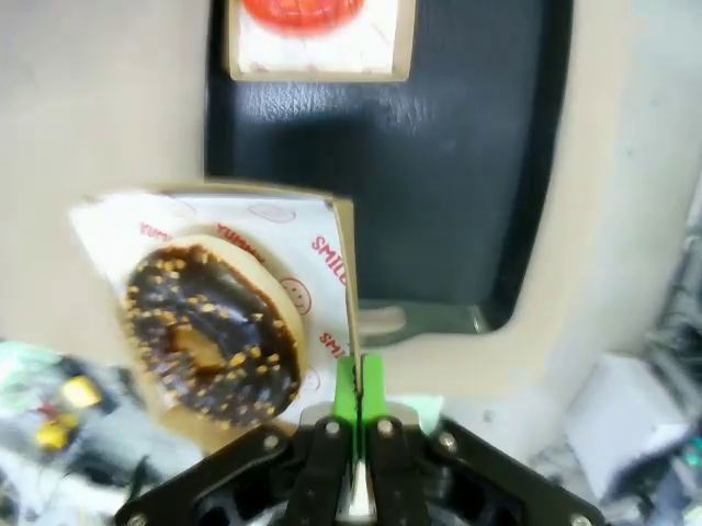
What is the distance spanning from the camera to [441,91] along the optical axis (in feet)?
0.966

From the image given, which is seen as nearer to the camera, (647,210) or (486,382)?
(486,382)

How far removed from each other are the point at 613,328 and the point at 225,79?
175.4 cm

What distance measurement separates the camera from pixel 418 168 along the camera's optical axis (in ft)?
1.058

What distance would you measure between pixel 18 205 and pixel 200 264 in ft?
1.257

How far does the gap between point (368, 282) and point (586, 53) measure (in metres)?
0.301

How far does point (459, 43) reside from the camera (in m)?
0.277

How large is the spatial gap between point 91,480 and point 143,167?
83.3 centimetres

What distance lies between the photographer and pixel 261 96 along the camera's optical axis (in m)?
0.294

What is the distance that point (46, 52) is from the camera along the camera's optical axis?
260 mm

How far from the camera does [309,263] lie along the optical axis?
0.139 meters

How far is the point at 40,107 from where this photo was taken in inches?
11.22

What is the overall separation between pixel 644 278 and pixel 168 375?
1749mm

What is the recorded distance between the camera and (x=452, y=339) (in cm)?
40.4

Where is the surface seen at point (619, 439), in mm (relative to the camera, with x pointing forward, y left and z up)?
(1310, -1131, -715)

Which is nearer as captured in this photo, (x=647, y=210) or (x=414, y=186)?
(x=414, y=186)

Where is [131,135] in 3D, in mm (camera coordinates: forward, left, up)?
(307, 201, 124)

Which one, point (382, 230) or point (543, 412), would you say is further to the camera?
point (543, 412)

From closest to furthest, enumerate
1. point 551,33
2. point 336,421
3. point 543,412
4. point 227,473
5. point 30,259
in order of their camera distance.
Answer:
point 227,473 → point 336,421 → point 551,33 → point 30,259 → point 543,412

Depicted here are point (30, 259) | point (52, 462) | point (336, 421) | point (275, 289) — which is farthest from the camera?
point (52, 462)

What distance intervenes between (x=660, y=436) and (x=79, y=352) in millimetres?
1909

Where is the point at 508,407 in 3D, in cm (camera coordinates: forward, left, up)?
(168.4, -72.7, -63.3)

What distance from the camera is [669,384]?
1.370 m
